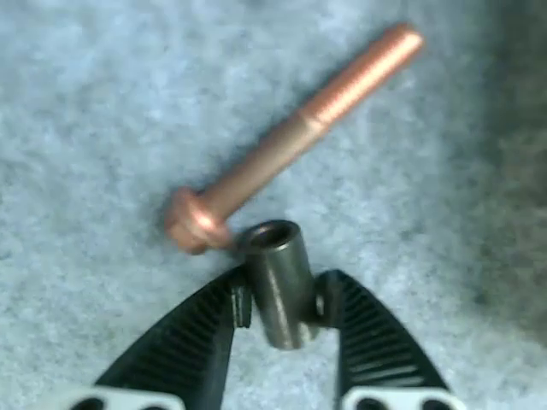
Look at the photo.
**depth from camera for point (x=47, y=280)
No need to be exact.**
I'd estimate 5 inches.

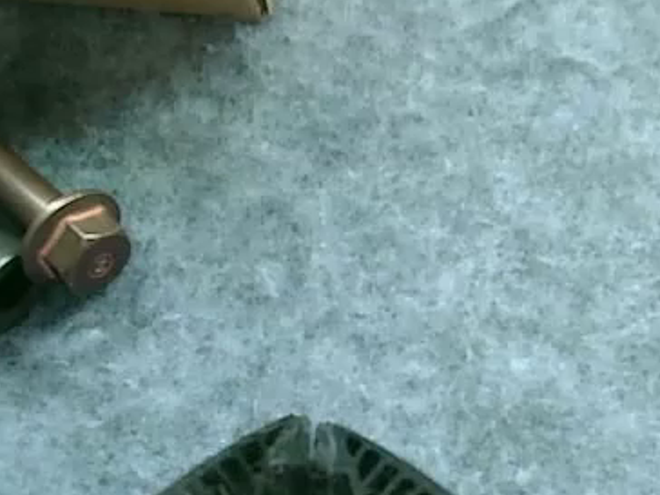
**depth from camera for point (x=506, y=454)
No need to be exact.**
I'd estimate 5 inches.

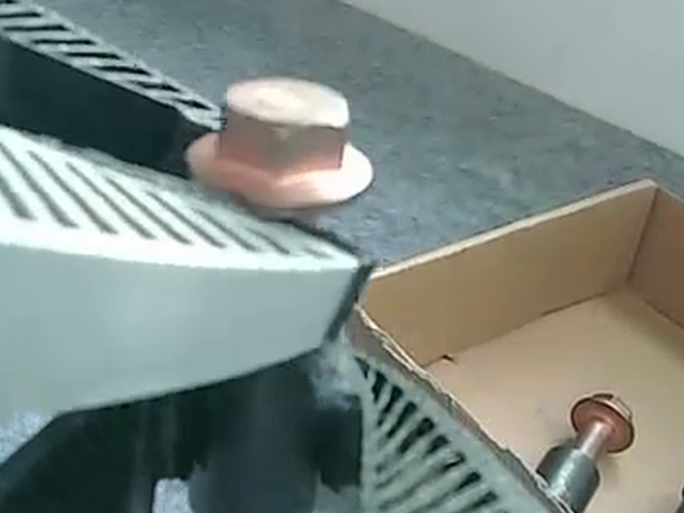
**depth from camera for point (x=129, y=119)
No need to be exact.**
I'd estimate 4 inches.

